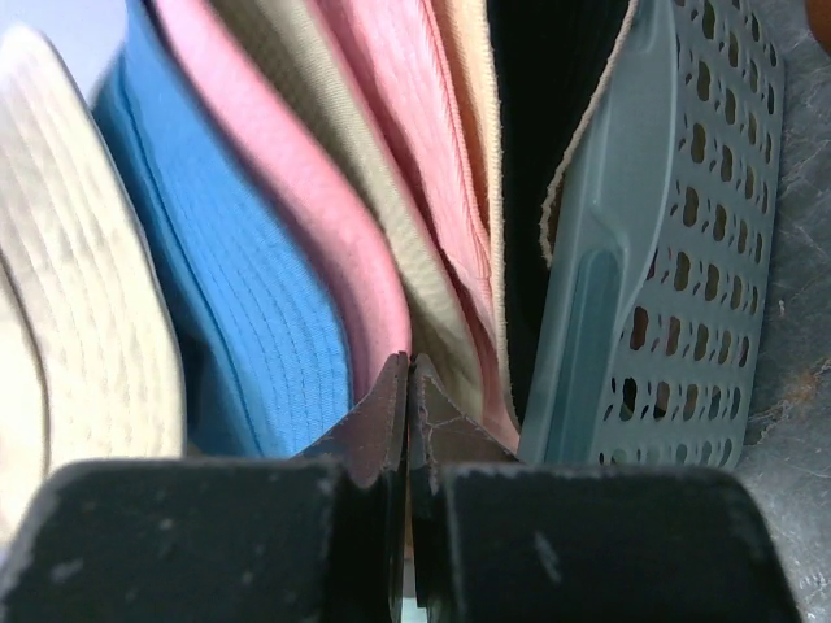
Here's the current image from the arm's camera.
- Asked which side of the beige hat located at (91, 369) the blue hat located at (252, 310) is on, which answer would be a lie, left or right? Return JSON.
- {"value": "left"}
- To hide the beige hat located at (91, 369), which half of the photo should you cover, the left or right? Return JSON.
- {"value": "left"}
- Suppose the lens faces south horizontally: is the blue hat located at (252, 310) more to the east or west of the image centre? Return JSON.
- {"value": "east"}
